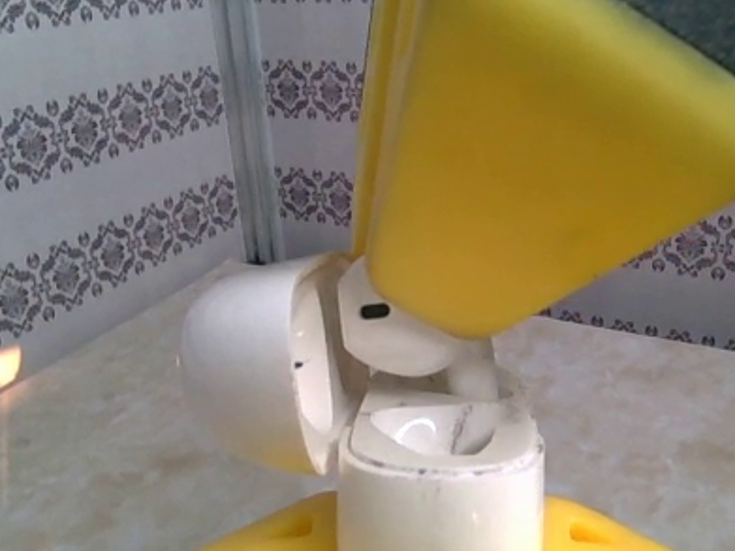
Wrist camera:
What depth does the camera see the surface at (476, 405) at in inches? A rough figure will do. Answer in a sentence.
That's 3 inches.
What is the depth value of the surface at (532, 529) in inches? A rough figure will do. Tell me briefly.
About 3 inches.
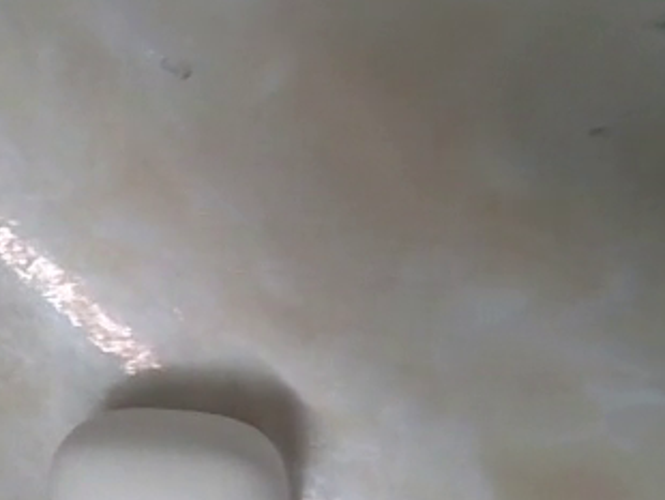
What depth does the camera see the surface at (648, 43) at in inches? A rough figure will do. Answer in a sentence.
That's 6 inches.
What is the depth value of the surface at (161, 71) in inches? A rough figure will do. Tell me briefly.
About 6 inches.
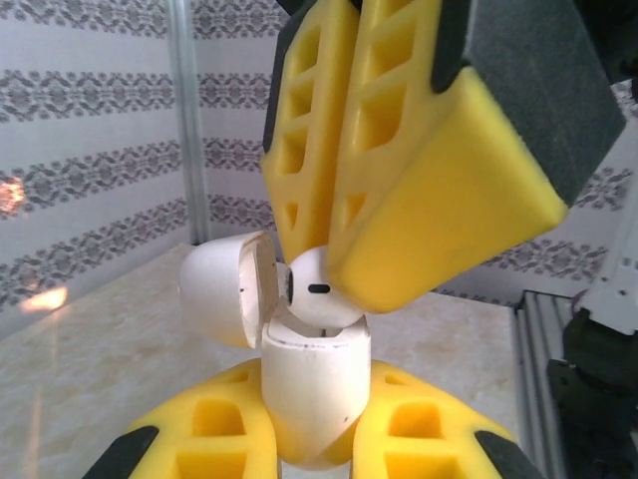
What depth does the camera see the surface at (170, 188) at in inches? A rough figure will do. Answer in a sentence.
That's 35 inches.
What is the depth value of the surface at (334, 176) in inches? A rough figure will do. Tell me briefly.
About 3 inches.
